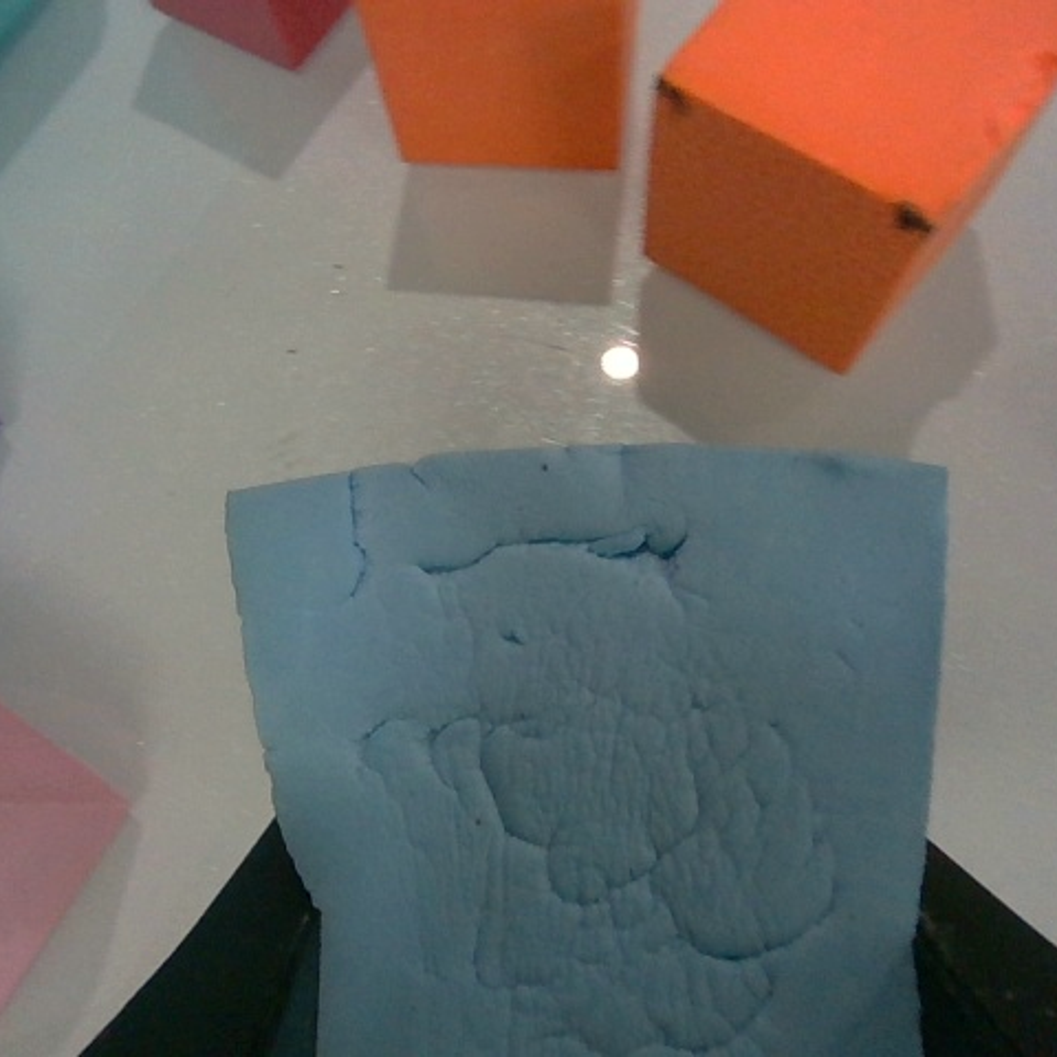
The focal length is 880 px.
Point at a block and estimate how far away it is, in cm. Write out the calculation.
Location: (597, 752)
Edge pixels: (265, 749), (932, 749)
Span in pixels = 932 - 265 = 667 px
Actual span: about 5.6 cm
Depth = focal length * actual span / span in pixels = 880 * 5.6 / 667 = 7.4 cm
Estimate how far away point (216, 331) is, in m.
0.244
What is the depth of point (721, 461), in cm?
7.5
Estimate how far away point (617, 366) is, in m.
0.223
